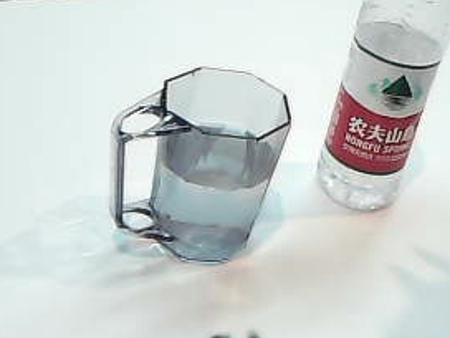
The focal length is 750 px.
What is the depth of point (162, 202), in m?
0.472
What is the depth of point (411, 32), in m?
0.502
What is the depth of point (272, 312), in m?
0.458
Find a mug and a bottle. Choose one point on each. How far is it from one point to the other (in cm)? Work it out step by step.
Mug: at (215, 163), depth ≈ 44.5 cm
Bottle: at (402, 30), depth ≈ 50.1 cm
Gap in the image plane ≈ 14.3 cm
Depth gap = 50.1 - 44.5 = 5.6 cm
Total distance = √(gap in the image plane² + depth gap²) = √(14.3² + 5.6²) = 15.4 cm
